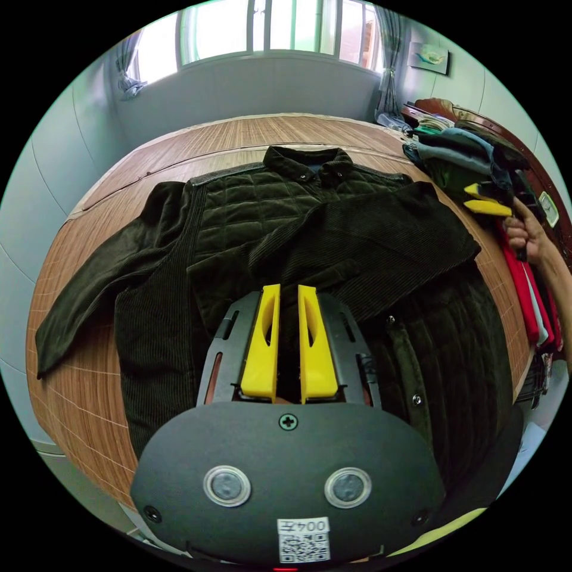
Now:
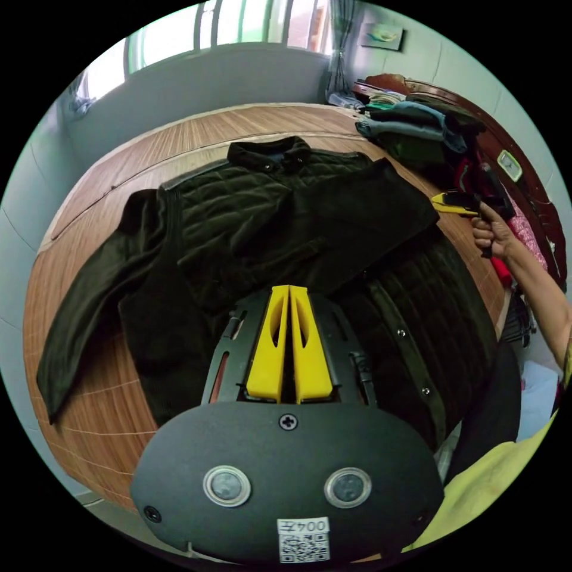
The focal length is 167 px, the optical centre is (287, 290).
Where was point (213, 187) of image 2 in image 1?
[241, 190]
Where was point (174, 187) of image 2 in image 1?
[202, 184]
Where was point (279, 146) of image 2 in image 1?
[319, 157]
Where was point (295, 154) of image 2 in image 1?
[335, 166]
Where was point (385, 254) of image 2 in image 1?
[421, 297]
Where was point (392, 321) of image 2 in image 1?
[412, 382]
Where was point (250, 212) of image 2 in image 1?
[274, 224]
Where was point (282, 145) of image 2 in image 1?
[323, 156]
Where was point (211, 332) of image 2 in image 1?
[199, 353]
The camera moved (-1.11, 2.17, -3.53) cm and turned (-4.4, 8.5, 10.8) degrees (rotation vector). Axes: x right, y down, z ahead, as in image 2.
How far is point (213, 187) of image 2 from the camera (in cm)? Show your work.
Match in image 1: (241, 190)
Lens distortion: too large to triangulate
Depth by eye ≈ 26.7 cm
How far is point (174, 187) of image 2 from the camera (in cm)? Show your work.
Match in image 1: (202, 184)
Lens distortion: too large to triangulate
Depth by eye ≈ 25.8 cm
